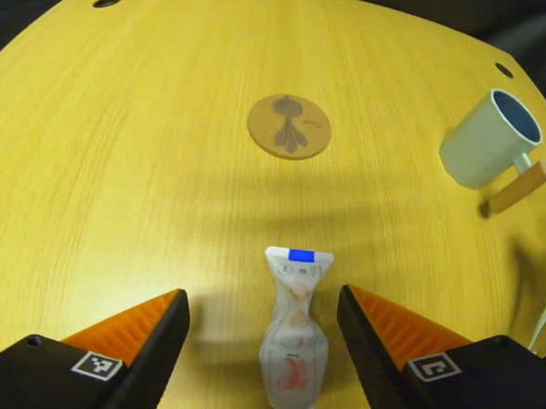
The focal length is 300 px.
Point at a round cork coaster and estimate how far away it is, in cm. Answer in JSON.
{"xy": [290, 128], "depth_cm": 28.6}
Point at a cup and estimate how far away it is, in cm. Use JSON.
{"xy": [492, 140], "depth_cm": 22.3}
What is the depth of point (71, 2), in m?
0.38
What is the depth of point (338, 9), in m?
0.47
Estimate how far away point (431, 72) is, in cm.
40.8
